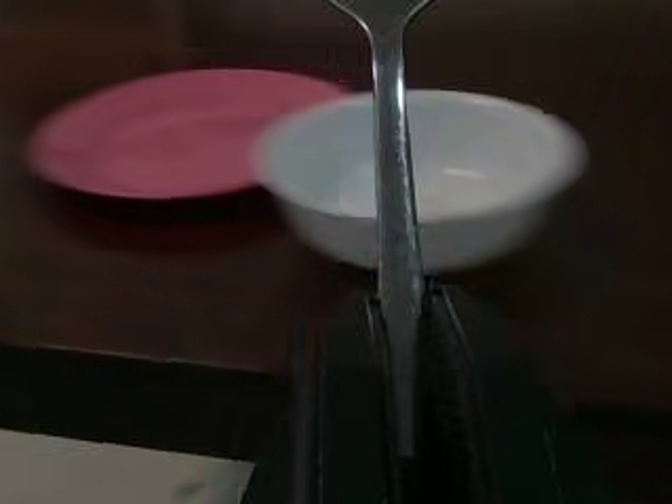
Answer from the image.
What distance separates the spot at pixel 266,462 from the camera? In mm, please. 75 millimeters
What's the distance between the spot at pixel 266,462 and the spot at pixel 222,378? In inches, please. 9.8 inches
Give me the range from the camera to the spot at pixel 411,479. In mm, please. 89 millimeters
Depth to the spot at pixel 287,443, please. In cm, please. 7.5 centimeters
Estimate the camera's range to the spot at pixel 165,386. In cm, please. 32.9 centimeters
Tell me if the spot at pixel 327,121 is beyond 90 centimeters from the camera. No
